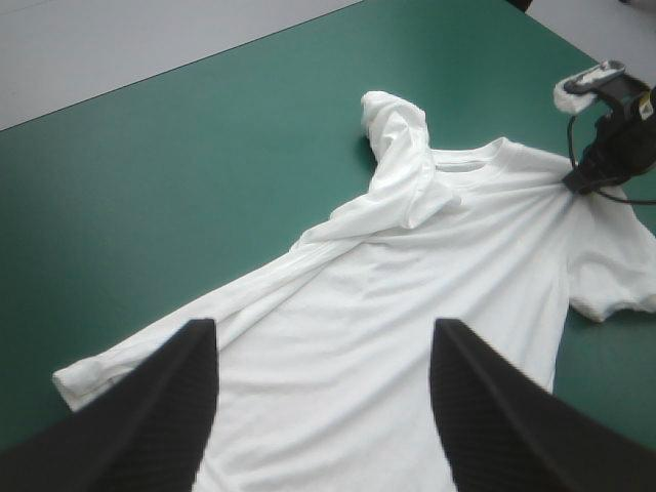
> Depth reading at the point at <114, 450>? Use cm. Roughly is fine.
7 cm.
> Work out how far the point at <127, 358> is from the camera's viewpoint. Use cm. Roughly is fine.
46 cm.
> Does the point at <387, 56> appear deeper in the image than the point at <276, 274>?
Yes.
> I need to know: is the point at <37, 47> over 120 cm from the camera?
No.
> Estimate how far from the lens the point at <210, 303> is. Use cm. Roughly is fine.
50 cm.
